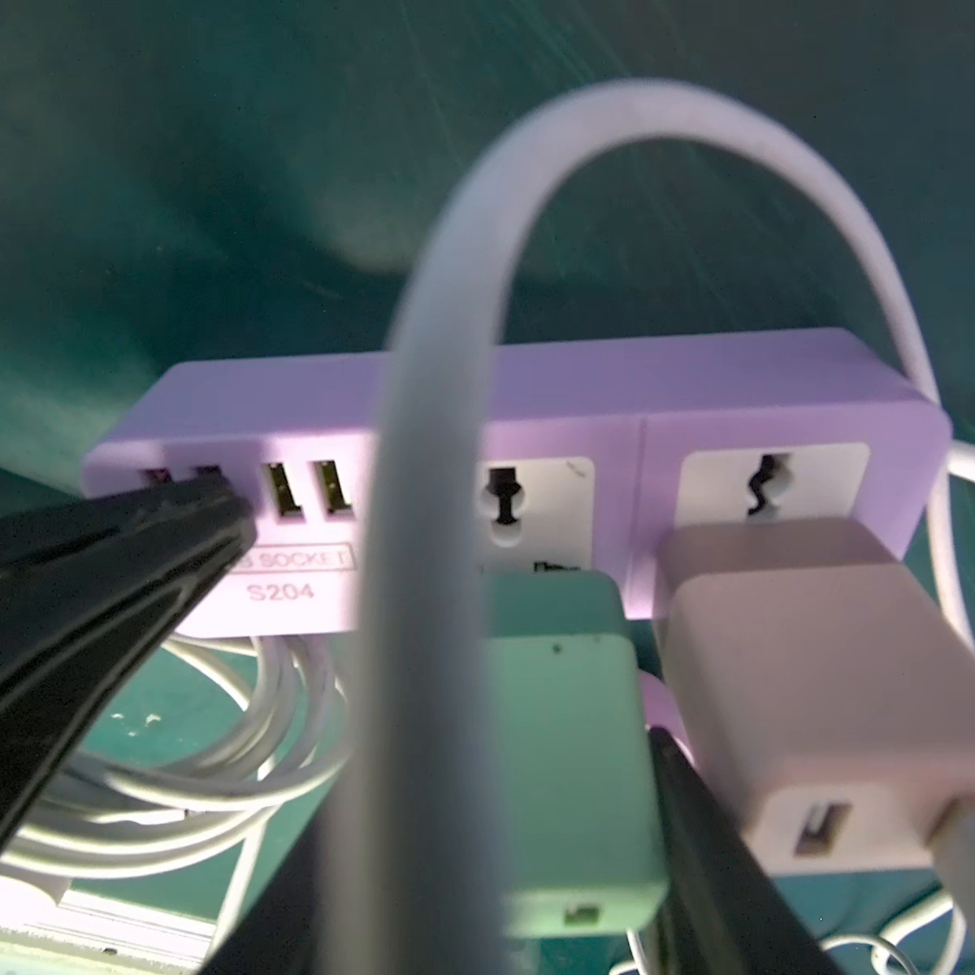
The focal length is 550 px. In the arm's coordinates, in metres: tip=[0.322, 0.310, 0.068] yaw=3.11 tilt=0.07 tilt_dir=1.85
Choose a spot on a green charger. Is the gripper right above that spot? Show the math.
Green charger: at (578, 780)
Going straight down, the gripper lands at: (520, 535)
Error right in the picture ≈ 0.004 m
Error up in the picture ≈ 0.021 m, ignoring height (the point only appears below the landing spot because of the viewpoint)
Picture right, in the arm's axes = (cos(yaw), sin(yaw)) = (cos(3.11), sin(3.11)) = (-1.000, 0.032)
Picture up, in the arm's axes = (-sin(yaw), cos(yaw)) = (-0.032, -1.000)
Move = error right × picture right + error up × picture up = 0.004 × (-1.000, 0.032) + 0.021 × (-0.032, -1.000) = (-0.005, -0.021) m
New position = tip + move = (0.322, 0.310) + (-0.005, -0.021) = (0.317, 0.289) m
Length of the move = √((-0.005)² + (-0.021)²) = 0.022 m
Lined up (within 0.02 m)? 0.022 ≥ 0.02, so no
